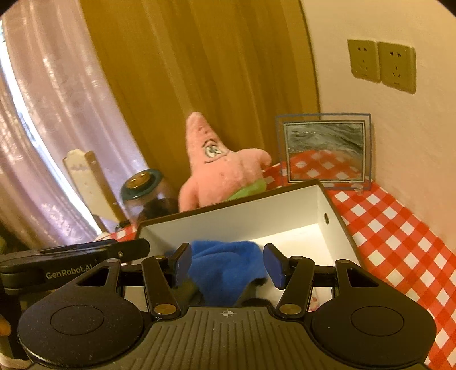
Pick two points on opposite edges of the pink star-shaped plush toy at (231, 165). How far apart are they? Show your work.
Actual span ~ 16.1 cm
Opposite edges: (189, 161), (261, 169)
Span in pixels = sqrt((261 - 189)**2 + (169 - 161)**2) = 72 px
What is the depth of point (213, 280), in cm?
32.8
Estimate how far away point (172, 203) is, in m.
0.441
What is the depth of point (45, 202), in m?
1.204
